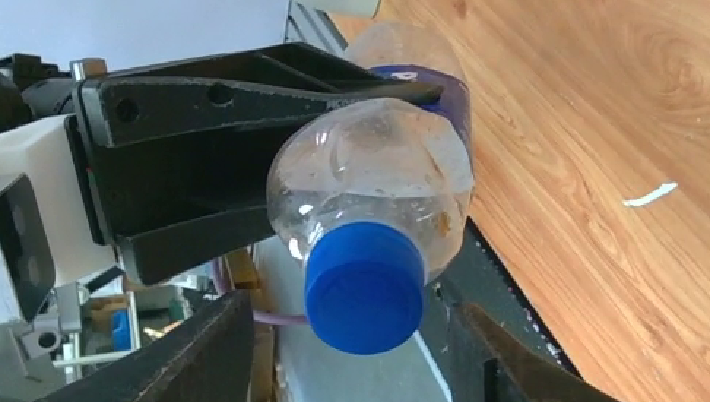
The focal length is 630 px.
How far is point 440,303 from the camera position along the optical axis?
484mm

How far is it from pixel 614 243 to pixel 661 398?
0.08 metres

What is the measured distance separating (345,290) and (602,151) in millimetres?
226

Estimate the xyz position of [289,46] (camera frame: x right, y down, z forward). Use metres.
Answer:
(-0.027, -0.065, 0.270)

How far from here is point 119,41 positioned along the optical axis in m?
0.76

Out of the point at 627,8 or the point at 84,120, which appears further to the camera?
the point at 627,8

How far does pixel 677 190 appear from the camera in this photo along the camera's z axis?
0.28 m

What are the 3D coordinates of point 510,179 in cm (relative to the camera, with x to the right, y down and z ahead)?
(9.9, -1.4, 39.8)

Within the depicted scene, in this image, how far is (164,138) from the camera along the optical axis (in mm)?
233

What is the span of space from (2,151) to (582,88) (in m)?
0.27

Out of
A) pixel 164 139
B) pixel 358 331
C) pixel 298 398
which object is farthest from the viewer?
pixel 298 398

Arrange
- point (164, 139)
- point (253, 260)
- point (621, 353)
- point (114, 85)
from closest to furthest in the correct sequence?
point (114, 85)
point (164, 139)
point (621, 353)
point (253, 260)

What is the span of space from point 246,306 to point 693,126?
225mm

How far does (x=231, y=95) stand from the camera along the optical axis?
227 mm

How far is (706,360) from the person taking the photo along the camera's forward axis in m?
0.27

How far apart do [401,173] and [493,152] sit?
0.26m

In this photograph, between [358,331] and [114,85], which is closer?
[358,331]

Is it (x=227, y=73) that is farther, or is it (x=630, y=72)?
(x=630, y=72)

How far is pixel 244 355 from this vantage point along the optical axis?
13.1cm

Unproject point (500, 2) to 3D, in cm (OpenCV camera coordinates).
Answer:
(9.2, -12.5, 39.9)

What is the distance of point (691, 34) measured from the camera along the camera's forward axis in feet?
0.89

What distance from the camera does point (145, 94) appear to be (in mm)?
217

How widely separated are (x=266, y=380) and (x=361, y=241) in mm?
890
